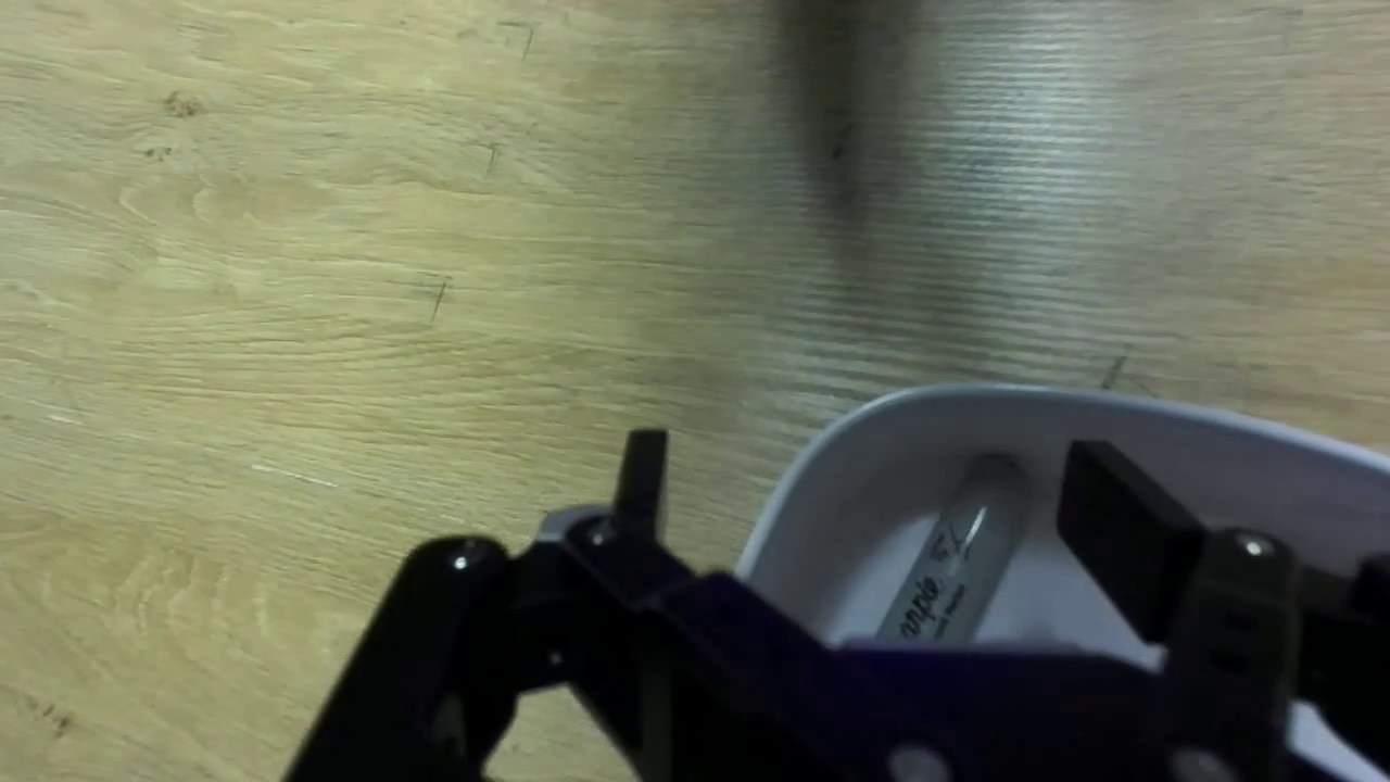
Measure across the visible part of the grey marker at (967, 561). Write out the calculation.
Actual size ≈ 2.1 cm
Edge pixels: (926, 540), (999, 578)
Size in pixels = √((999 - 926)² + (578 - 540)²) = 82 px
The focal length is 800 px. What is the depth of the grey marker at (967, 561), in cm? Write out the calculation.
Depth = focal length × actual size / size in pixels = 800 × 2.1 / 82 = 20.5 cm
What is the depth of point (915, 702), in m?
0.082
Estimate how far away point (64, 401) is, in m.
0.358
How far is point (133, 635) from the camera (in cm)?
31.1
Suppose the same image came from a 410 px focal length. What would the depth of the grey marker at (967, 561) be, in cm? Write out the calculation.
Depth = focal length × actual size / size in pixels = 410 × 2.1 / 82 = 10.5 cm
